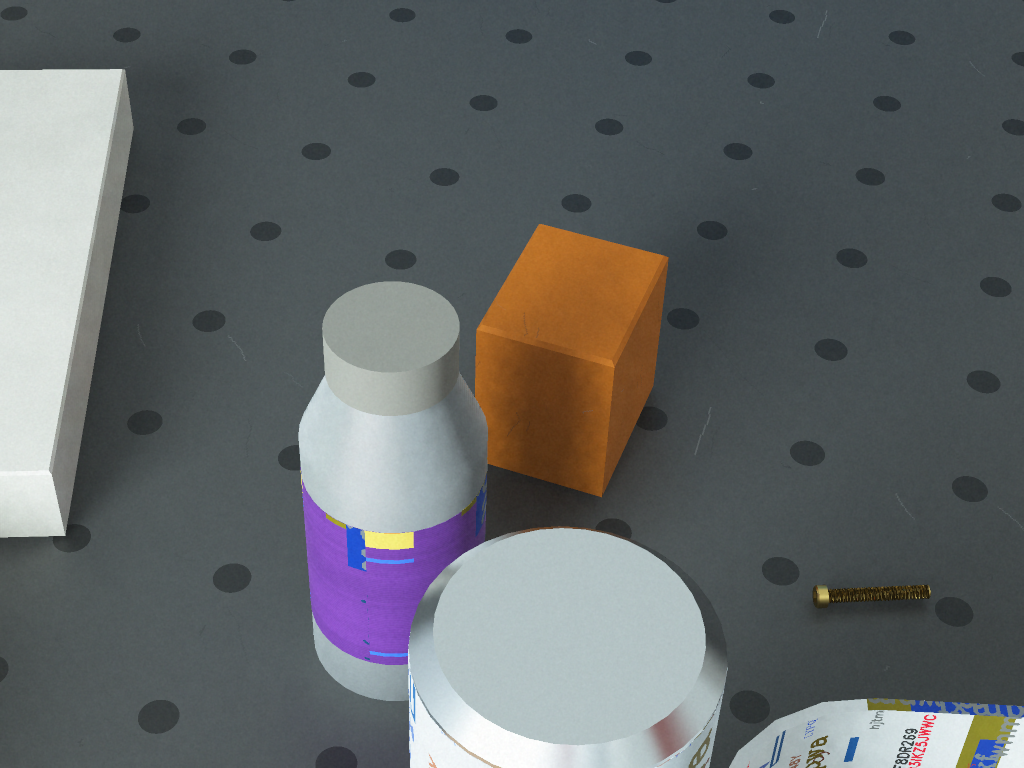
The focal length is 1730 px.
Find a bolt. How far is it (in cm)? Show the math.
Pixel: (868, 594)
Edges: (813, 596), (930, 595)
Apparent size = √((930 - 813)² + (596 - 595)²) = 117 px
True size ≈ 3.2 cm
Depth = focal length × true size / apparent size = 1730 × 3.2 / 117 = 47.3 cm
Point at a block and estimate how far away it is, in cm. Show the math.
Pixel: (569, 357)
Edges: (534, 476), (595, 238)
Apparent size = √((595 - 534)² + (476 - 238)²) = 246 px
True size ≈ 7.0 cm
Depth = focal length × true size / apparent size = 1730 × 7.0 / 246 = 49.2 cm
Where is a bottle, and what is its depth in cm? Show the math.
Pixel: (387, 477)
Edges: (302, 491), (486, 491)
Apparent size = 486 - 302 = 184 px
True size ≈ 4.3 cm
Depth = focal length × true size / apparent size = 1730 × 4.3 / 184 = 40.4 cm
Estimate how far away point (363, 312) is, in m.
0.381
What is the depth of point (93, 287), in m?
0.522
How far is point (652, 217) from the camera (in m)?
0.582
